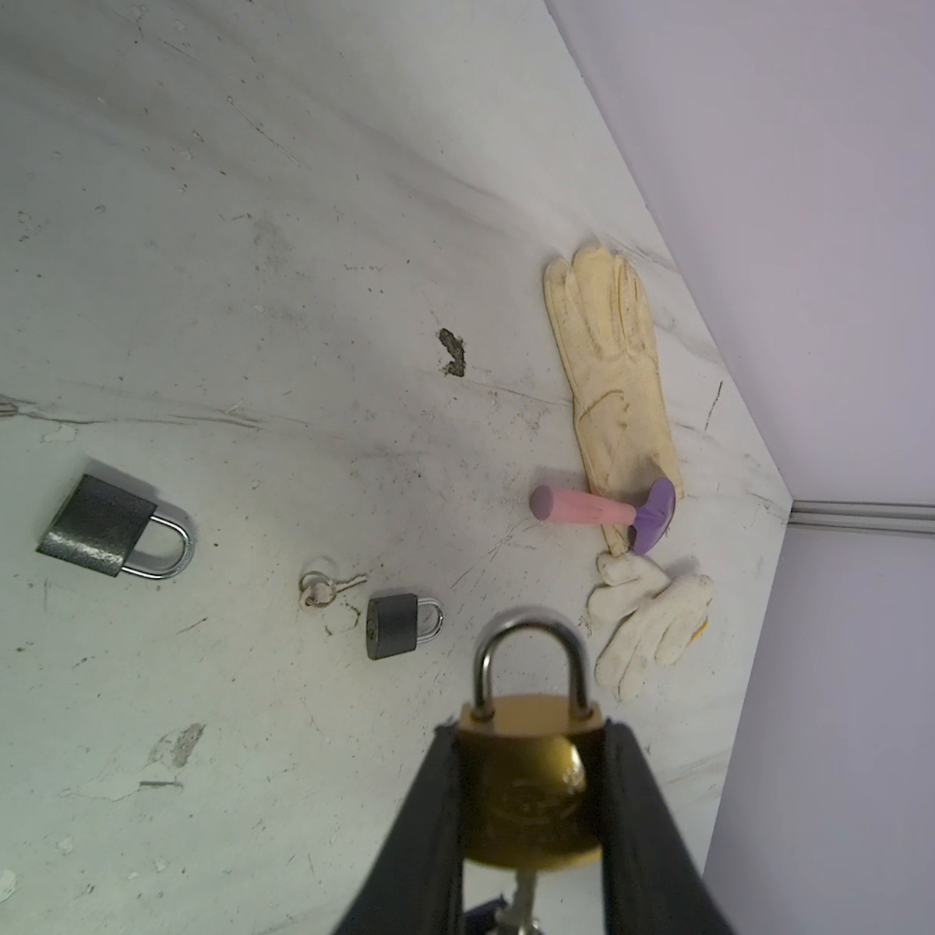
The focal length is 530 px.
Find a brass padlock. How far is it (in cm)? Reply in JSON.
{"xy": [526, 738], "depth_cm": 8.7}
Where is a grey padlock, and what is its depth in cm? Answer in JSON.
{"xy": [100, 523], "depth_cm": 21.4}
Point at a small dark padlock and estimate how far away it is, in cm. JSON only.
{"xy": [396, 634], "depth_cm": 31.0}
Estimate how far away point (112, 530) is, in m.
0.217
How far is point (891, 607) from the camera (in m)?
0.691
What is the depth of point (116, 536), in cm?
21.8
